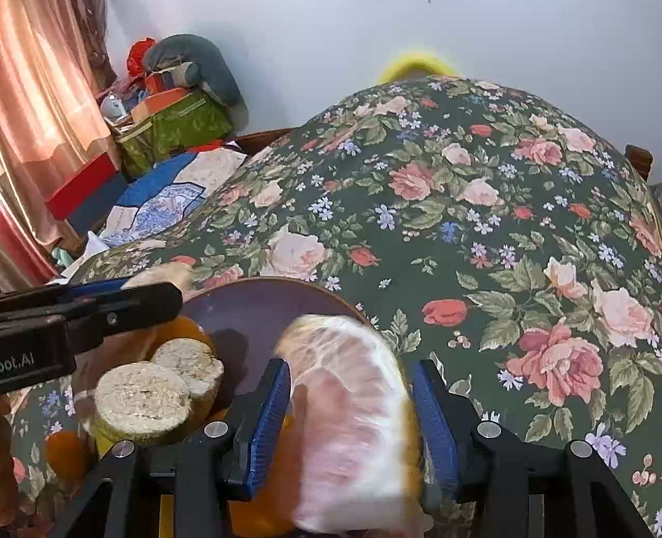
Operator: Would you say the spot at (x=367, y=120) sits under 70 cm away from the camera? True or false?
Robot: true
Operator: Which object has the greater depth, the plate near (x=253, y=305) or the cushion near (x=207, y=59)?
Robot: Farther: the cushion
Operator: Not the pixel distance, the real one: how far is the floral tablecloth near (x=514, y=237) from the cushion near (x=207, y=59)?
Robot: Approximately 158.1 cm.
